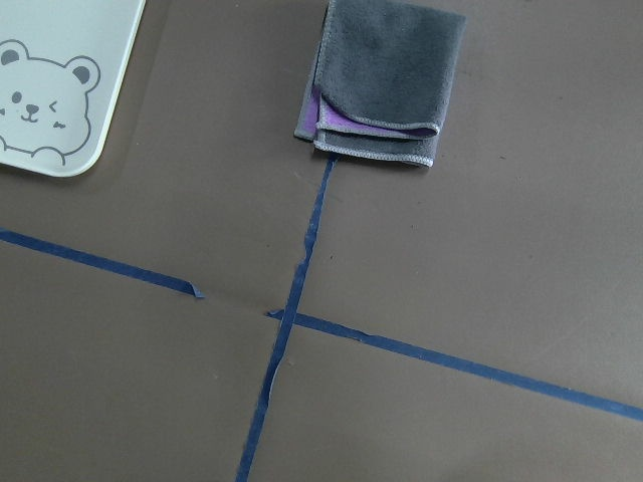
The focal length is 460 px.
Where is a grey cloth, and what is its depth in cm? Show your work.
Location: (383, 72)
Edges: (313, 65), (449, 93)
Size in pixels = √((449 − 313)² + (93 − 65)²) = 139 px
Physical size ≈ 11.5 cm
Distance = focal length × physical size ÷ size in pixels = 460 × 11.5 ÷ 139 = 38.1 cm
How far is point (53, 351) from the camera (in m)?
0.393
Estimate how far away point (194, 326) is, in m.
0.393
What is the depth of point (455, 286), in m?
0.391
